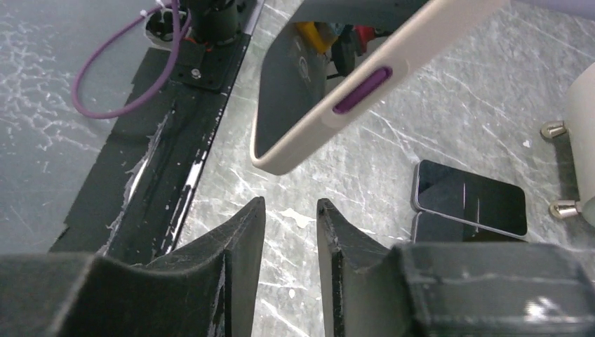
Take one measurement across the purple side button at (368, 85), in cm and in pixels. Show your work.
True size ≈ 1.8 cm
Endpoints: (337, 113), (390, 67)
Size in pixels = √((390 - 337)² + (113 - 67)²) = 70 px
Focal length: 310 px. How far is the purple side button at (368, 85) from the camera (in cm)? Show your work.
Depth = focal length × true size / size in pixels = 310 × 1.8 / 70 = 8.0 cm
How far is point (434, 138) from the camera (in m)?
0.426
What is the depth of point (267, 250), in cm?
33.8
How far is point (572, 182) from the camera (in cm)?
42.5
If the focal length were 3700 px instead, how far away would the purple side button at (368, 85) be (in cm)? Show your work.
Depth = focal length × true size / size in pixels = 3700 × 1.8 / 70 = 95.1 cm
